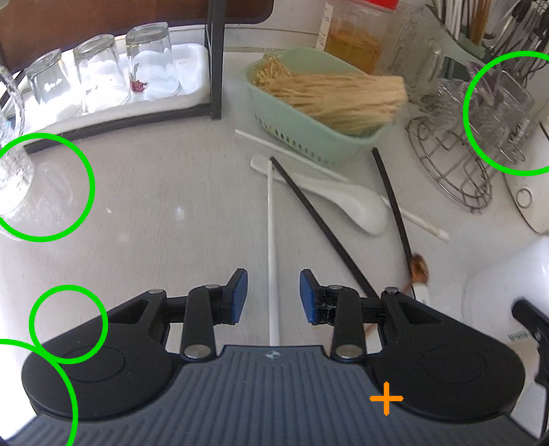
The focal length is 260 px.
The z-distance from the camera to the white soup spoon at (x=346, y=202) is 21.5 cm.
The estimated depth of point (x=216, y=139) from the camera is 24.0 cm.
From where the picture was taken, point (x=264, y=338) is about 16.4 cm away.
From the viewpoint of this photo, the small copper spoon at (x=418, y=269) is 19.5 cm away.
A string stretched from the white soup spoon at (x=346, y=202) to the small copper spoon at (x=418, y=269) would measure 8.8 cm.
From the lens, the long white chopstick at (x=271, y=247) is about 19.7 cm away.
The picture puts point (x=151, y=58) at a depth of 21.8 cm.
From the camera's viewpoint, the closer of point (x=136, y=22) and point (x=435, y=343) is point (x=435, y=343).
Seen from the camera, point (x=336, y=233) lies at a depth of 21.3 cm.
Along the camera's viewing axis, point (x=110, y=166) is 20.7 cm out.
